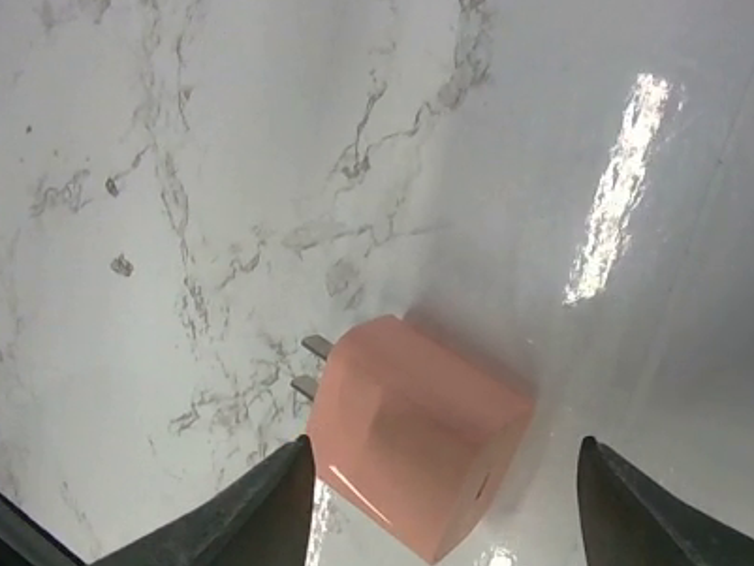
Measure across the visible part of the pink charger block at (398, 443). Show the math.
Real span ≈ 4.1 cm
Opposite edges: (361, 506), (454, 353)
Span in pixels = sqrt((454 - 361)^2 + (506 - 353)^2) = 179 px
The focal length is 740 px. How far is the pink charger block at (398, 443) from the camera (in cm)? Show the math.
Distance = focal length * real span / span in pixels = 740 * 4.1 / 179 = 16.9 cm
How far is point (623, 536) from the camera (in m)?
0.111
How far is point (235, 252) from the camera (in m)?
0.208
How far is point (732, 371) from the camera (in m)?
0.145
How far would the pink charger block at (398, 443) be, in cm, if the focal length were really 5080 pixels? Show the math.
Distance = focal length * real span / span in pixels = 5080 * 4.1 / 179 = 116.4 cm
